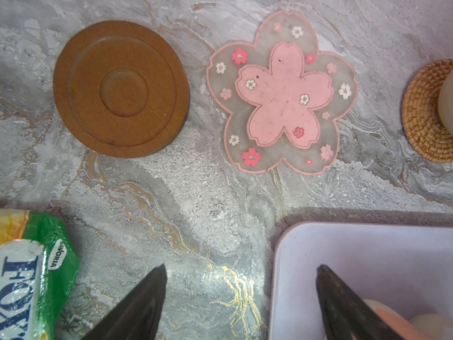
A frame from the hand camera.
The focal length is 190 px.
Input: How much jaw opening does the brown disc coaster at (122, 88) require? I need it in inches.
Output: ~4.3 in.
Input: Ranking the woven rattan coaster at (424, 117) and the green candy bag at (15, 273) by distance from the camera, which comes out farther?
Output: The woven rattan coaster.
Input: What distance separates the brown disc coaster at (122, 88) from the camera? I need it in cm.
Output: ~16.8 cm.
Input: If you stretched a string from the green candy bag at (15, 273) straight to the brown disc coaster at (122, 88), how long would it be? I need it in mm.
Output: ~161 mm.
